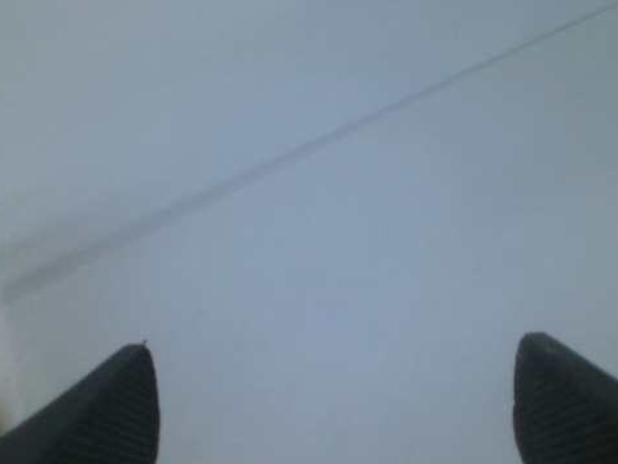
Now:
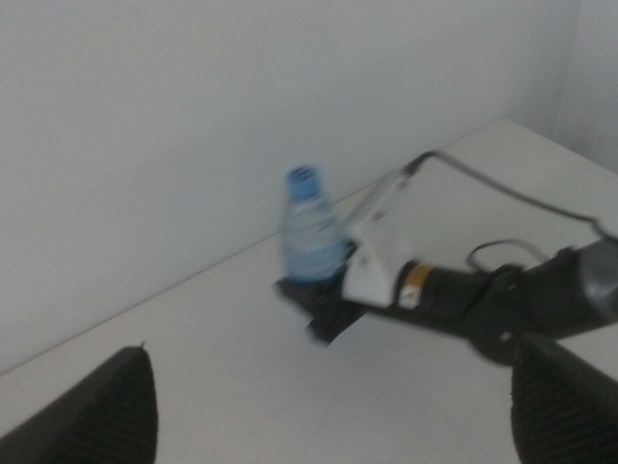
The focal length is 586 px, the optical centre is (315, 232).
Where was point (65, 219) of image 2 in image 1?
[191, 83]
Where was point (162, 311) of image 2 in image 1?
[279, 185]
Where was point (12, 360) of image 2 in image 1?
[126, 224]
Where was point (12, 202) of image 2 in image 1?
[138, 62]
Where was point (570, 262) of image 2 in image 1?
moved
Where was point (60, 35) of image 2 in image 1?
out of view
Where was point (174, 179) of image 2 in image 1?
[311, 40]
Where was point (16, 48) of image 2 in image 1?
out of view
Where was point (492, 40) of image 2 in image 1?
out of view
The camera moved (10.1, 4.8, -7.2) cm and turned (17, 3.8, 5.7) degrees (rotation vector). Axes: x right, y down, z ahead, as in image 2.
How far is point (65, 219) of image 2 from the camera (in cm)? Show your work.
Match in image 1: (191, 83)
Lens distortion: small
Corrected for the turn = (191, 83) rotated by (-17, -3.8, -5.7) degrees = (148, 274)
Shift in x = 148 - 65 = 83 px
Pixels from centre = 148 - 315 = -167 px
Depth = (focal length * move right - pixels from centre * move ahead) / shift = (586 * 10.1 - (-167) * (-7.2)) / 83 = (5918.6 - 1202.4) / 83 = 4716.2 / 83 = 56.8 cm
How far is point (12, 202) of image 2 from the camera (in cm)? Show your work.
Match in image 1: (138, 62)
Lens distortion: small
Corrected for the turn = (138, 62) rotated by (-17, -3.8, -5.7) degrees = (94, 258)
Shift in x = 94 - 12 = 82 px
Pixels from centre = 94 - 315 = -221 px
Depth = (focal length * move right - pixels from centre * move ahead) / shift = (586 * 10.1 - (-221) * (-7.2)) / 82 = (5918.6 - 1591.2) / 82 = 4327.4 / 82 = 52.8 cm
